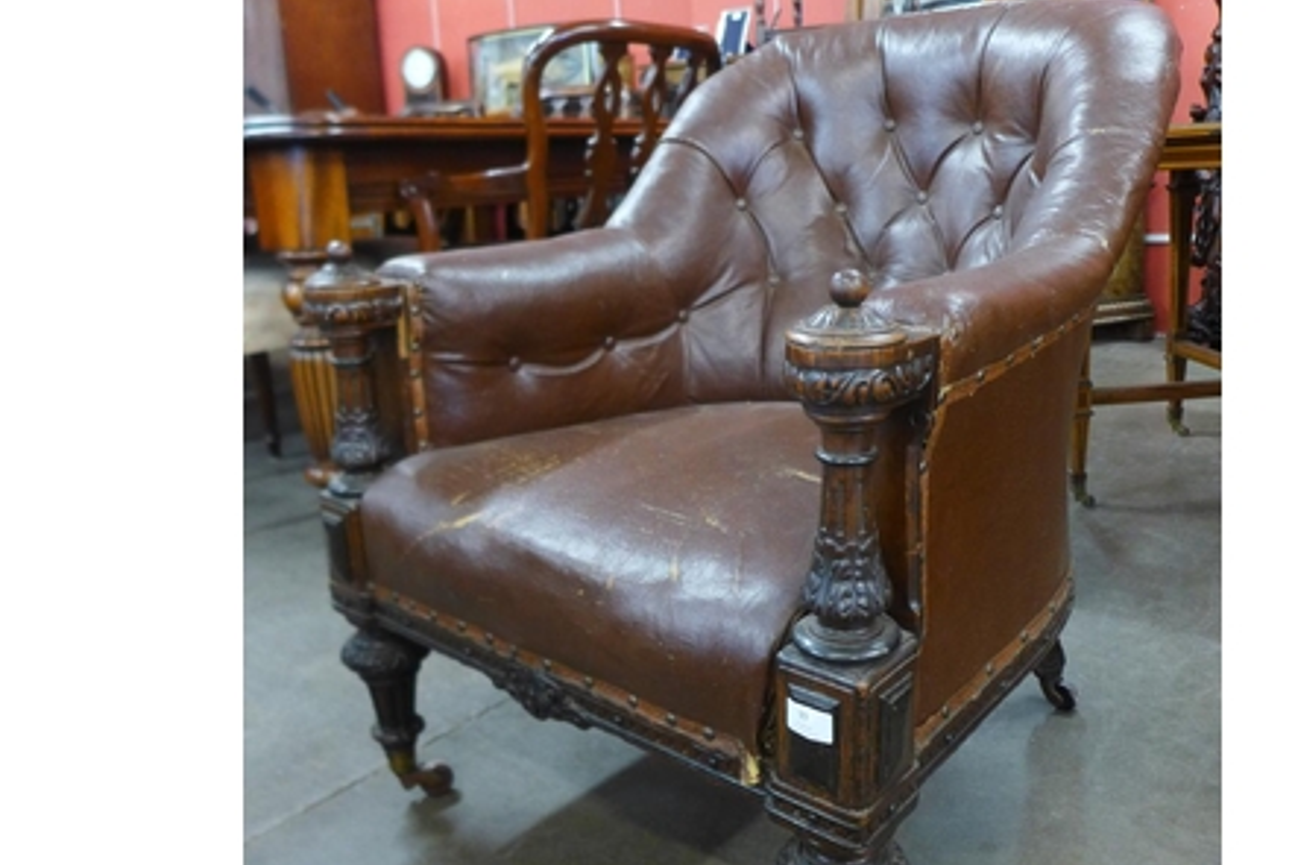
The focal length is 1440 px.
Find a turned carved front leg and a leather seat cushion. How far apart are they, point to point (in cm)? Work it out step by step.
Turned carved front leg: pixel (845, 678), depth: about 122.9 cm
Leather seat cushion: pixel (619, 549), depth: about 140.1 cm
Offset in the image plane: about 22.8 cm
Depth offset = 140.1 - 122.9 = 17.2 cm
Distance = sqrt(offset in the image plane^2 + depth offset^2) = sqrt(22.8^2 + 17.2^2) = 28.6 cm
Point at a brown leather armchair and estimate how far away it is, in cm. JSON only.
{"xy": [763, 429], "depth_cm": 165.8}
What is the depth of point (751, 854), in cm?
169.3
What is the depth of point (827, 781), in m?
1.261
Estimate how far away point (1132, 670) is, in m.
2.073
